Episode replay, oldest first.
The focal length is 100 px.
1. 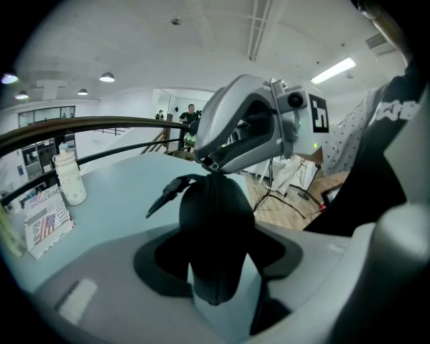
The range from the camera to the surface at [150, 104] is 301 cm.
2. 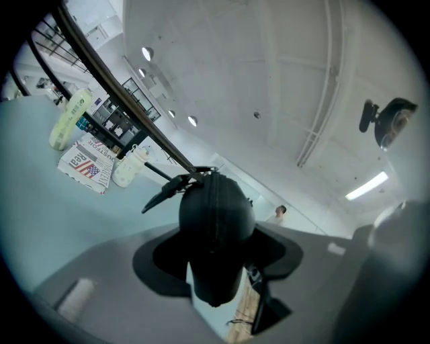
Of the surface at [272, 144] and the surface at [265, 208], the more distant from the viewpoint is the surface at [265, 208].
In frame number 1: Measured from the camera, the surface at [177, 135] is 407 cm away.
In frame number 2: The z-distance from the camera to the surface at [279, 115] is 239 cm.
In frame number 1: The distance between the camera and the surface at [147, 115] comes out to 318 cm.
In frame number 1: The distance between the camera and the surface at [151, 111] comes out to 320 cm.
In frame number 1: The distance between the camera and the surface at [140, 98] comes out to 290 cm.
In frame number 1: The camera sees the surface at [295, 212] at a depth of 210 cm.
